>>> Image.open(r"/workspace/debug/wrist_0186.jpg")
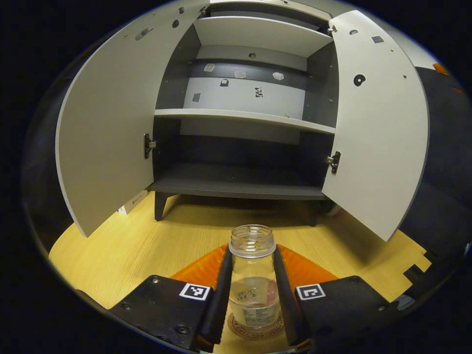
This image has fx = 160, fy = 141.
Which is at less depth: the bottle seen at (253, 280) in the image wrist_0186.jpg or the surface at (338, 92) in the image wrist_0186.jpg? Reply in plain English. The bottle seen at (253, 280) in the image wrist_0186.jpg is nearer the lens.
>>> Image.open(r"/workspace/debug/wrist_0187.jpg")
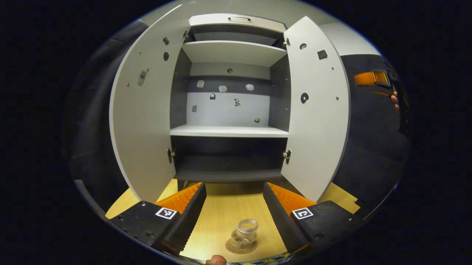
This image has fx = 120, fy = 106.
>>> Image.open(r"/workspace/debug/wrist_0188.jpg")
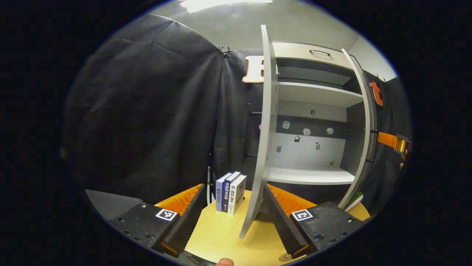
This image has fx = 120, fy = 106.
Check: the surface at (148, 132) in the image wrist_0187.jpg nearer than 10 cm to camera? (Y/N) N
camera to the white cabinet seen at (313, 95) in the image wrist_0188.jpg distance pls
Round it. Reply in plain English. Its depth is about 48 cm.
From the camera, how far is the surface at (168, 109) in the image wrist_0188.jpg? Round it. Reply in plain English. Approximately 49 cm.
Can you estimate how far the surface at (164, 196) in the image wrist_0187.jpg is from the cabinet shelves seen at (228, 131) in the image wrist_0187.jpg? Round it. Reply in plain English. Somewhere around 45 cm.
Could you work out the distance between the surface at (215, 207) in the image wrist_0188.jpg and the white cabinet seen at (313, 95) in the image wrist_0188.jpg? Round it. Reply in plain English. That's roughly 89 cm.
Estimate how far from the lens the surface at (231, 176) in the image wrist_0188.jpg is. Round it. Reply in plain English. Depth: 57 cm.
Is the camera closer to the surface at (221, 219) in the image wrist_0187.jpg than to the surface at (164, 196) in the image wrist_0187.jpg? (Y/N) Y
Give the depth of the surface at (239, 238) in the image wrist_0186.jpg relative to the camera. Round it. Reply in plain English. Maybe 13 cm.
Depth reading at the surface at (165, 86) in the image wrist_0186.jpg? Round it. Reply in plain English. About 33 cm from the camera.
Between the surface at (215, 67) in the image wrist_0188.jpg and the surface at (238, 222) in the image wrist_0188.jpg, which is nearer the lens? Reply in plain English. The surface at (238, 222) in the image wrist_0188.jpg, I think.
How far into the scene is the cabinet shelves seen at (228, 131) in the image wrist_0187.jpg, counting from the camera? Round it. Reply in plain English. Looks like 43 cm.
